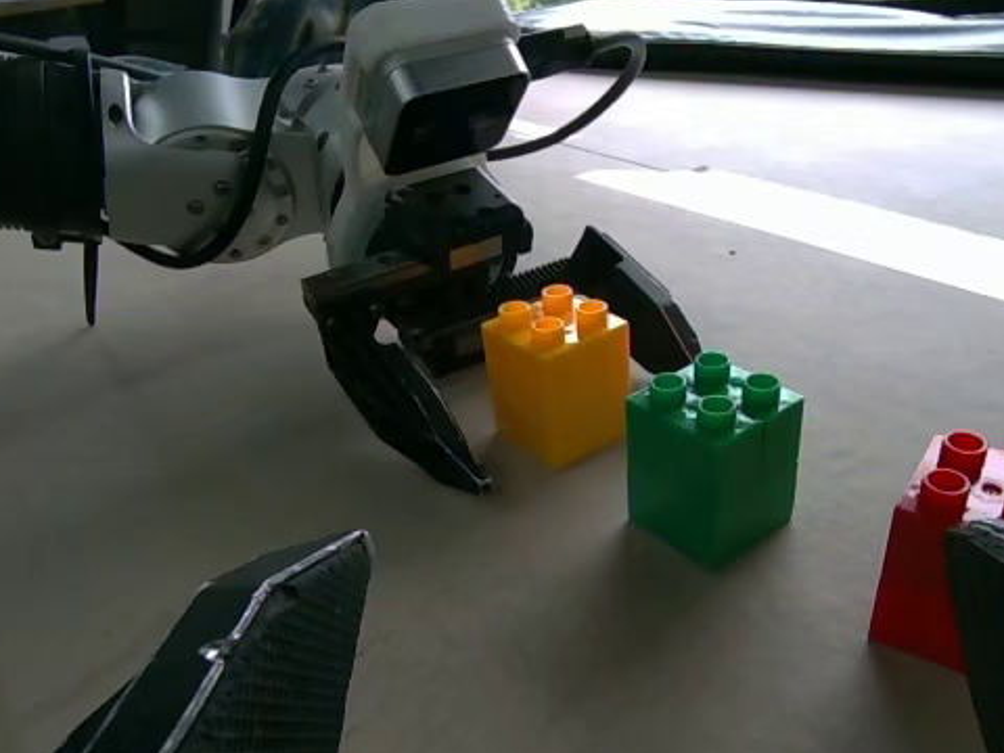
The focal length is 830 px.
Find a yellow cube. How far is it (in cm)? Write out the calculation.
Pixel: (557, 352)
Edge pixels: (549, 288), (573, 462)
Apparent size = √((573 − 549)² + (462 − 288)²) = 176 px
Actual size ≈ 5.2 cm
Depth = focal length × actual size ÷ apparent size = 830 × 5.2 ÷ 176 = 24.5 cm
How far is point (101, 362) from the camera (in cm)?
31.9
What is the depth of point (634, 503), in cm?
22.3
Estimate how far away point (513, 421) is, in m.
0.258
